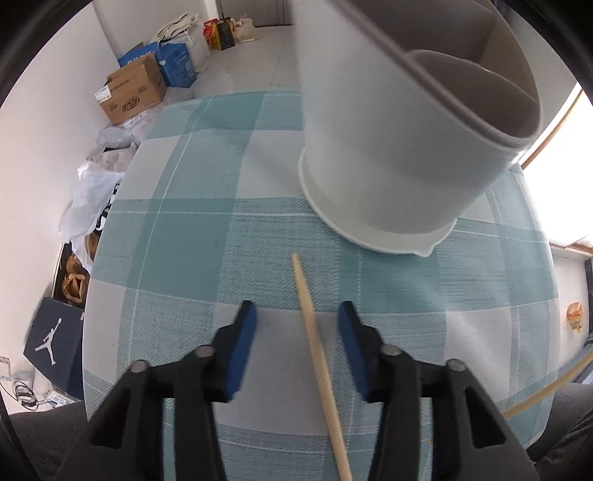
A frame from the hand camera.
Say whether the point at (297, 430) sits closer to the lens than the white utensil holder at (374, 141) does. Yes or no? no
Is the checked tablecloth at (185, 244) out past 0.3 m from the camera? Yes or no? no
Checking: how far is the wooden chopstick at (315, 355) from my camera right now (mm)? Depth: 113 mm.
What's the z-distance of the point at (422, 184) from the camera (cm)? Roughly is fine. Around 7 cm.
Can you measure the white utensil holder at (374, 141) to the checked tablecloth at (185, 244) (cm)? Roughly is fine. ~13 cm
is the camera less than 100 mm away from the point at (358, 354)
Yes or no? yes
